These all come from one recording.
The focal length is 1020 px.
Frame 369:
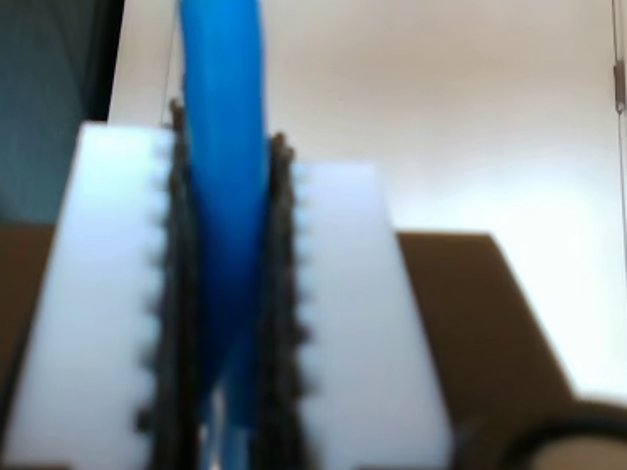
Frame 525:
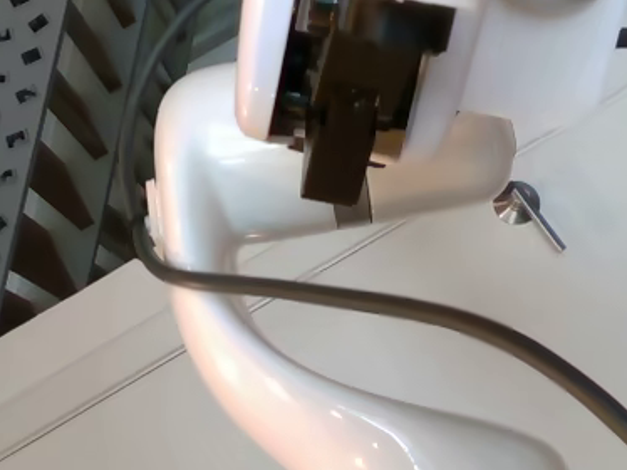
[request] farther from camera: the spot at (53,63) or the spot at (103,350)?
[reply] It's the spot at (53,63).
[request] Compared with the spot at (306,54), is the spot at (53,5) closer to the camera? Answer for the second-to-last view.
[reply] Yes
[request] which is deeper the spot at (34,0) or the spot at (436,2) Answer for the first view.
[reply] The spot at (436,2) is the farther one.
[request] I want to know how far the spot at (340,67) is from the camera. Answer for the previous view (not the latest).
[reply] 177 cm, roughly.
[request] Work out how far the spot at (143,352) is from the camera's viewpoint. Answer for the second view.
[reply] Somewhere near 151 cm.
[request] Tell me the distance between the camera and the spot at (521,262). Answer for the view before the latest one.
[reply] The camera is 165 cm from the spot at (521,262).
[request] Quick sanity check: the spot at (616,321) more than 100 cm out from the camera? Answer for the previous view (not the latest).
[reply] Yes
